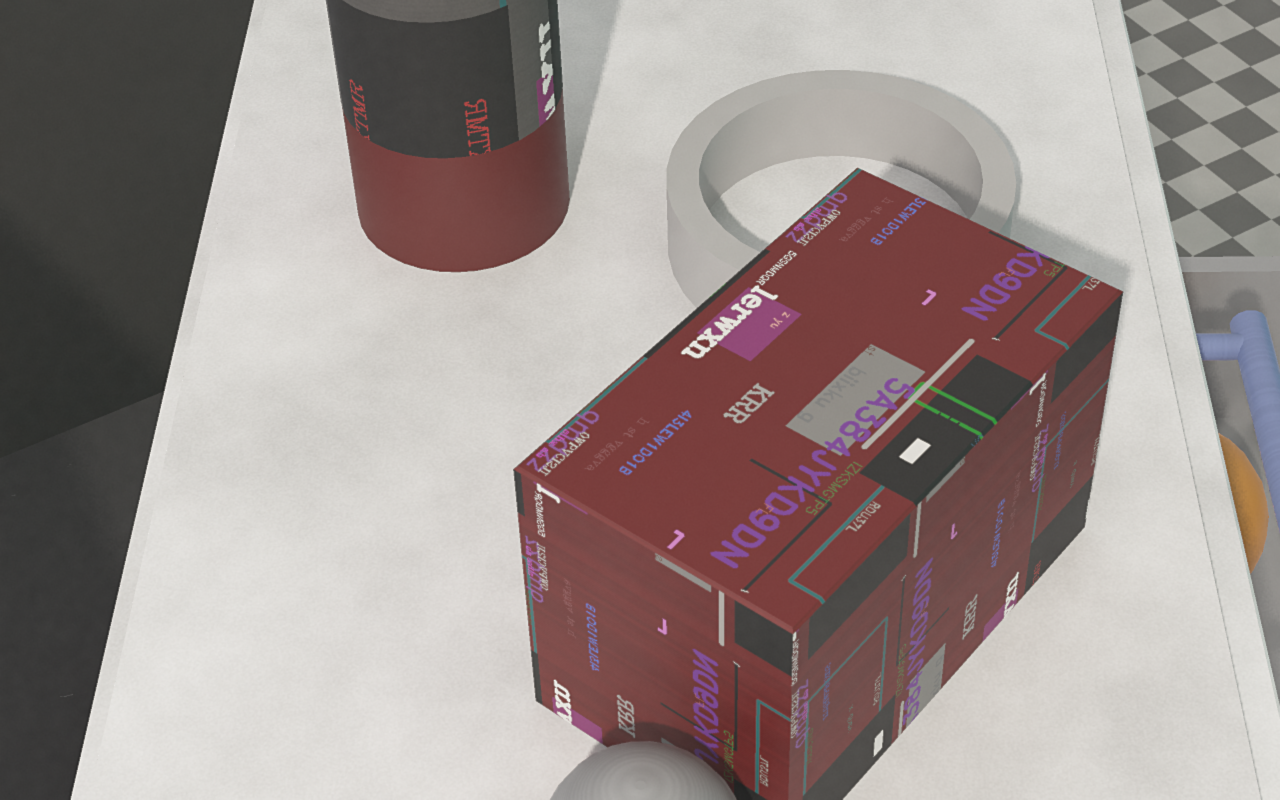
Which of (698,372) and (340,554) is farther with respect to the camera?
(340,554)

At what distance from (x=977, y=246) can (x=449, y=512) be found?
147mm

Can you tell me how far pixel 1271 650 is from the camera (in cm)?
78.9

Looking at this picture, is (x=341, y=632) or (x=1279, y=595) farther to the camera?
(x=1279, y=595)

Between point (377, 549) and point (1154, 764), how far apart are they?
0.190m

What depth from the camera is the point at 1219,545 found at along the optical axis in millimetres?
566

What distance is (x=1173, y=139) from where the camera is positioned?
8.512ft

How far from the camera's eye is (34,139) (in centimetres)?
118.6

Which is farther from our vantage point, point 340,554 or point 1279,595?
point 1279,595

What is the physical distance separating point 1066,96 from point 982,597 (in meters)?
0.214

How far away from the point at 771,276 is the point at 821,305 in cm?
1.4

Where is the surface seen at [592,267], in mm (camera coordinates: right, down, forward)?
(-13, -36, 630)

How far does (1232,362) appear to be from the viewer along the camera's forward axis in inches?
33.39

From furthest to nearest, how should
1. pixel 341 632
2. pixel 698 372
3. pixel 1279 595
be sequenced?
pixel 1279 595 > pixel 341 632 > pixel 698 372

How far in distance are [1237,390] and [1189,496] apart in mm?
308

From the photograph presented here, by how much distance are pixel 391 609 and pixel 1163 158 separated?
2149 millimetres

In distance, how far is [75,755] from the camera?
3.005 ft

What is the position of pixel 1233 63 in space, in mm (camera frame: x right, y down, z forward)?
(694, -393, 2691)

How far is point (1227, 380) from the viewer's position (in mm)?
855

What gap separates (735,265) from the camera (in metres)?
0.593

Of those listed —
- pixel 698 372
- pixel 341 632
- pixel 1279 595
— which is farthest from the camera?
pixel 1279 595

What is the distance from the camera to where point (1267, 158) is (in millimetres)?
2566

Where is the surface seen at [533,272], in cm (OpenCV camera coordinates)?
(-2.9, -3.5, 62.9)
